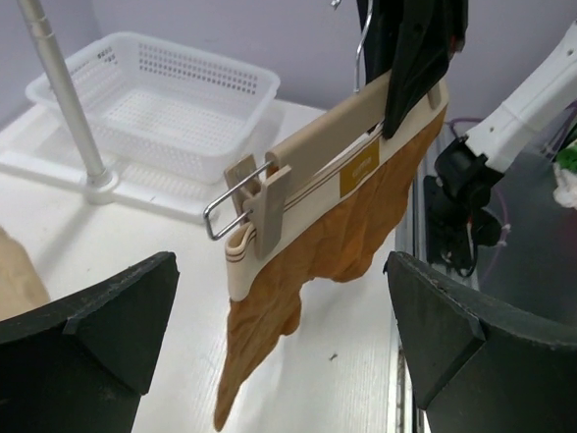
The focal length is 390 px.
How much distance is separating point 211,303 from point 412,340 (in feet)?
1.346

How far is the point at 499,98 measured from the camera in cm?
77.5

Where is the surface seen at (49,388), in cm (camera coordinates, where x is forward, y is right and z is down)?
(7.3, -4.6, 3.3)

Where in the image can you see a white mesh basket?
(137,121)

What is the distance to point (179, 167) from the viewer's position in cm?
60.8

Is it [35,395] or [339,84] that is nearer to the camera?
[35,395]

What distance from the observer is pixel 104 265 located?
517 millimetres

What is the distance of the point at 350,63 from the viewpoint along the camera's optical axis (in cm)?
79.1

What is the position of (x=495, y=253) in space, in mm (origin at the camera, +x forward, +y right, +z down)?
(609, 333, 60)

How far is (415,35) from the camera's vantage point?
256mm

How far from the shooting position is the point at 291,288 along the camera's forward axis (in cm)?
29.9

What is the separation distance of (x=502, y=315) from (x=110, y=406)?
0.314 feet

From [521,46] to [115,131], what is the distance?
728mm

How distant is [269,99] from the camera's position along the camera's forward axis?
644 mm

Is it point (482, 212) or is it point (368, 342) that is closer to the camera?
point (368, 342)

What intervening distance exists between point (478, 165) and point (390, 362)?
0.945 feet

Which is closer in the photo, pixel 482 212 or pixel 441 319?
pixel 441 319

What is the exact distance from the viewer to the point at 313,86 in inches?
33.32
